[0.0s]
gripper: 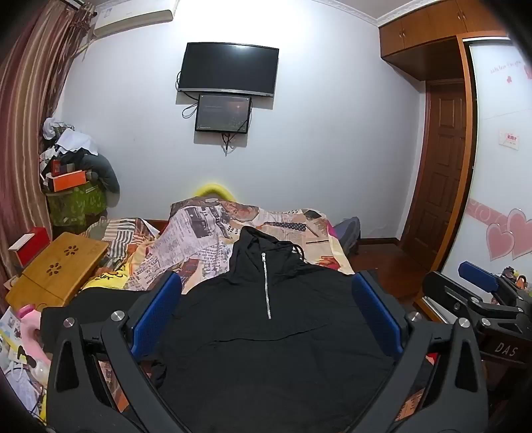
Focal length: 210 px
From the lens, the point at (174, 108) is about 4.3 ft away.
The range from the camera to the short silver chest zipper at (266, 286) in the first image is 1.7 ft.
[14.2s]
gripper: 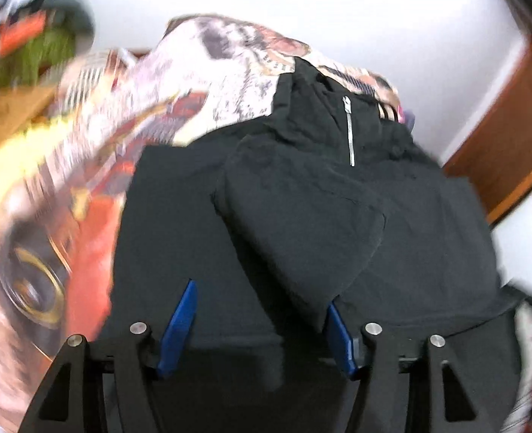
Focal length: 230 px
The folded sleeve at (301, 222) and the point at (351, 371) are 0.4 ft apart.
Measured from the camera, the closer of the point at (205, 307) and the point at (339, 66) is the point at (205, 307).
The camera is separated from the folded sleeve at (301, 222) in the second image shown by 0.5 ft.
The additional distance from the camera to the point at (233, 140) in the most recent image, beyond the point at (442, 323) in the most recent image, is 0.4 ft.
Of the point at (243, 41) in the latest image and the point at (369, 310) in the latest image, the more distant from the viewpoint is the point at (243, 41) in the latest image.
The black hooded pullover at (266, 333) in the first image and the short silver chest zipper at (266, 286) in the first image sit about 0.5 ft from each other.
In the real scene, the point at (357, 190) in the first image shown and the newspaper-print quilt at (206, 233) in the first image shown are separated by 5.3 ft, point to point.
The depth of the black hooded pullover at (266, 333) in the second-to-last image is 1.2 ft.
